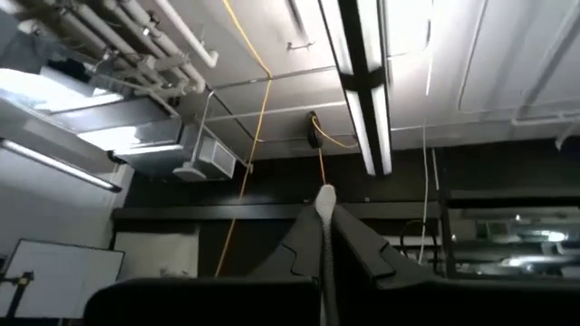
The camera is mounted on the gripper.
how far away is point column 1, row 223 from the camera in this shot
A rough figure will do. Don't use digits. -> three hundred thirty-one centimetres
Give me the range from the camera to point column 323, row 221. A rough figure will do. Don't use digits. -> nine centimetres
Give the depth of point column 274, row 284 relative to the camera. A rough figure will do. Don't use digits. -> three centimetres
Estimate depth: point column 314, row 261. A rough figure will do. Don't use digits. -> six centimetres
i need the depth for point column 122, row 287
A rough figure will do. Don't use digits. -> three centimetres
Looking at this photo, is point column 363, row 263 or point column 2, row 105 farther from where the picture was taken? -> point column 2, row 105
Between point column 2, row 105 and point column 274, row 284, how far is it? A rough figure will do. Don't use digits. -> four hundred ninety-three centimetres
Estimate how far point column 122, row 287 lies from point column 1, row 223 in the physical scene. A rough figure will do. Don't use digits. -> four hundred sixty-nine centimetres
